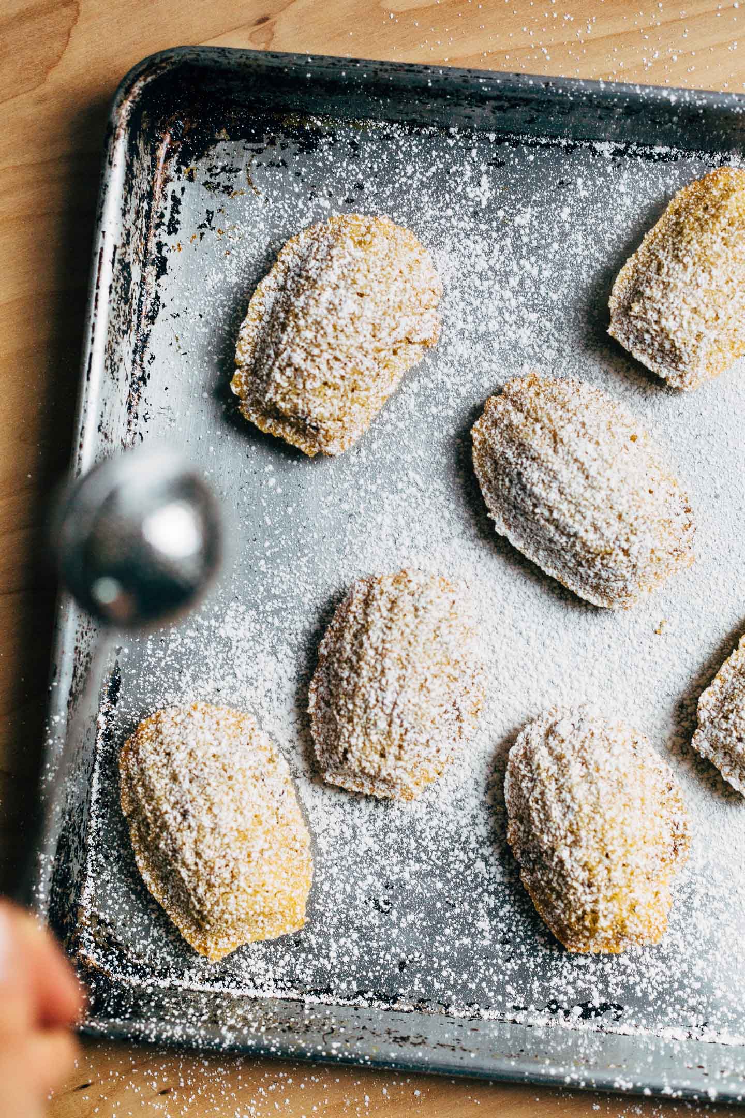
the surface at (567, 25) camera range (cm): 37.6
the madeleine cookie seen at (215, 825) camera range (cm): 35.4
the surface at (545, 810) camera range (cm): 35.5
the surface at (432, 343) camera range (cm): 37.4
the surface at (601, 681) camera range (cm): 37.7
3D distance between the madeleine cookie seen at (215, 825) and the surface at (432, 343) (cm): 16.1
